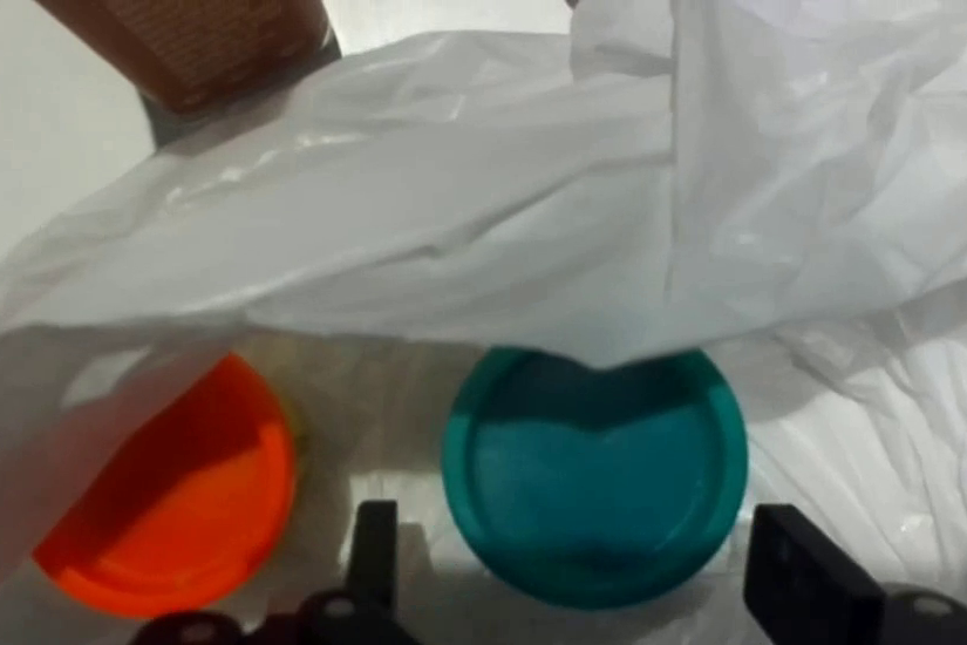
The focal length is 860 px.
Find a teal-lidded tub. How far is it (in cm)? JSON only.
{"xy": [598, 481], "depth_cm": 16.9}
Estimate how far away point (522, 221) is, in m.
0.13
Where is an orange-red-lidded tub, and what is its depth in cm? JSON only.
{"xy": [198, 528], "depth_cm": 17.9}
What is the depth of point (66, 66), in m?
0.20
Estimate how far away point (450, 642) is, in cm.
19.7
